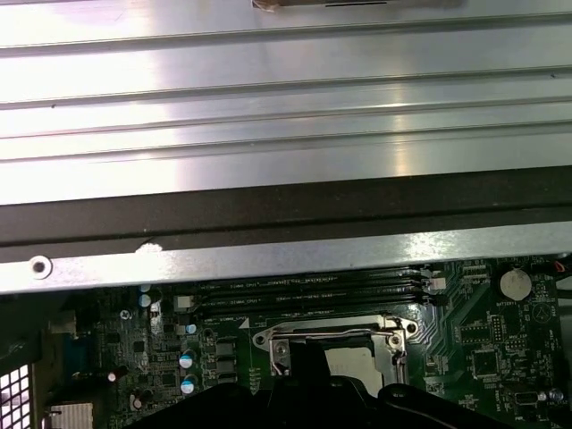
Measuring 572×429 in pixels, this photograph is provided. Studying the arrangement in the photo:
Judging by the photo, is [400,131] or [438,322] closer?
[438,322]

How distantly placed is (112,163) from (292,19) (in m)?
0.17

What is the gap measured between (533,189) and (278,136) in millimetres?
194

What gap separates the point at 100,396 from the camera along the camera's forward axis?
0.20 metres

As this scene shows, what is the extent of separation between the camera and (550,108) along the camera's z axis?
25.1cm

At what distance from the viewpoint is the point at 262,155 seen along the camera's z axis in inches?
9.93

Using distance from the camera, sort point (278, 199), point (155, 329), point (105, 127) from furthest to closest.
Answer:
point (105, 127), point (155, 329), point (278, 199)

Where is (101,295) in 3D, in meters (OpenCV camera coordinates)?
(-0.115, 0.048, 0.218)

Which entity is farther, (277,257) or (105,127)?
(105,127)

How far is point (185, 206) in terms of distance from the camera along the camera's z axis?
72mm

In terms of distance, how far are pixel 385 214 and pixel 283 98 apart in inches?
7.84

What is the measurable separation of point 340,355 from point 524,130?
0.20 meters

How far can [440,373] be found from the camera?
0.22m

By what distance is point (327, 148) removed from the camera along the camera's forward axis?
0.828ft

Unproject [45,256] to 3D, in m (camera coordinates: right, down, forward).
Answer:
(-0.050, 0.008, 0.072)

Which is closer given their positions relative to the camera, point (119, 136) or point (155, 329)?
point (155, 329)

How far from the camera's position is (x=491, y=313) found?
22.1 cm

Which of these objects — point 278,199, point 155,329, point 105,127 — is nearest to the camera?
point 278,199

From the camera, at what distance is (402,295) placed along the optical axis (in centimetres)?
21.8

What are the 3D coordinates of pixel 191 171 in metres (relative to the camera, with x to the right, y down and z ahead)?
(-0.067, -0.034, 0.252)

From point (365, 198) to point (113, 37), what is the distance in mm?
257

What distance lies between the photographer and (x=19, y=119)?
249mm

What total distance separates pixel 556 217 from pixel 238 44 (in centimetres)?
23.5
